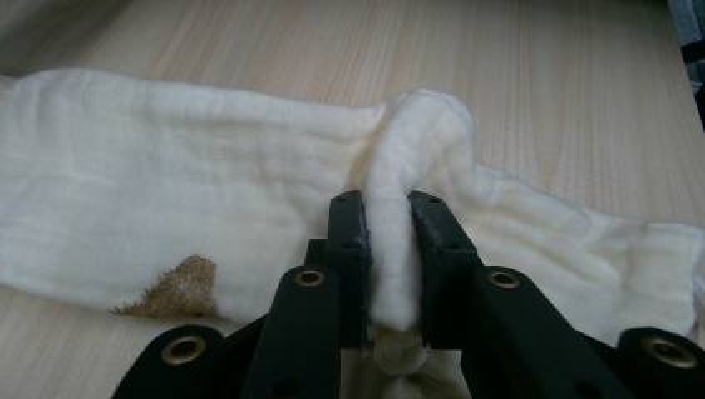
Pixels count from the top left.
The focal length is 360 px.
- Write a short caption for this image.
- Gripper pinching a stained white cloth
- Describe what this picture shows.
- A black two-jawed gripper pinches a fold of a white cloth with a brown patch on it, lying on a light wood-grain surface.
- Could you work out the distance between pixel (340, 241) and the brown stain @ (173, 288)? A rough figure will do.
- Around 4 cm, point to point.
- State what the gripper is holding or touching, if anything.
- The gripper is pinching a fold of white cloth between its jaws.
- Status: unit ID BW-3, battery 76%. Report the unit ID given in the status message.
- The unit ID is BW-3.
